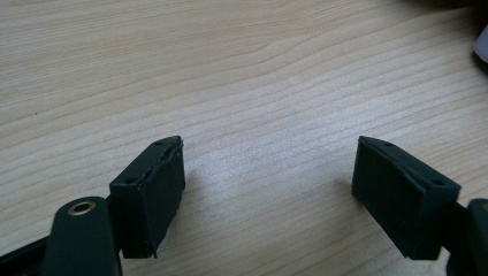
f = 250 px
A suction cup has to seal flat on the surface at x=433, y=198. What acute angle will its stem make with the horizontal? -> 46°
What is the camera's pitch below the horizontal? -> 61°
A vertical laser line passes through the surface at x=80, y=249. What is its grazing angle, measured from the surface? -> 52°
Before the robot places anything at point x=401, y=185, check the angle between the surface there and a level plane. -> 85°
